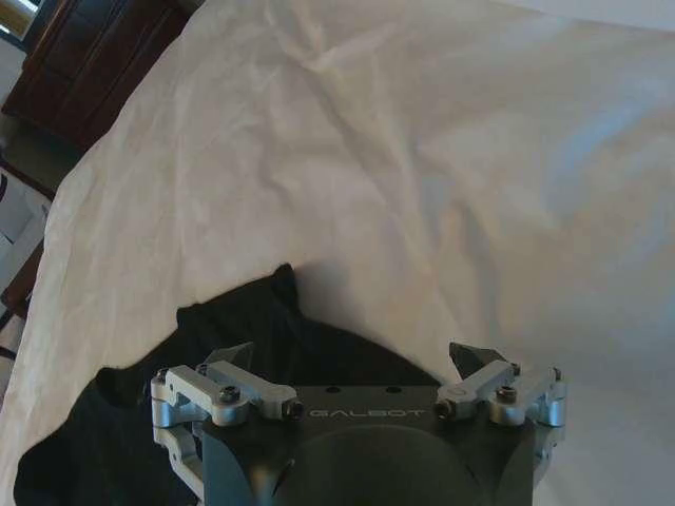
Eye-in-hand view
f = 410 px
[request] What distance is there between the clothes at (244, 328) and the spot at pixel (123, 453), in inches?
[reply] Straight line: 8.1 in.
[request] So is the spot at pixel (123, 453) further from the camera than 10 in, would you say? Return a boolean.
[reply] true
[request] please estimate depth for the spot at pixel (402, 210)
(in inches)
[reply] It's about 12.7 in away.
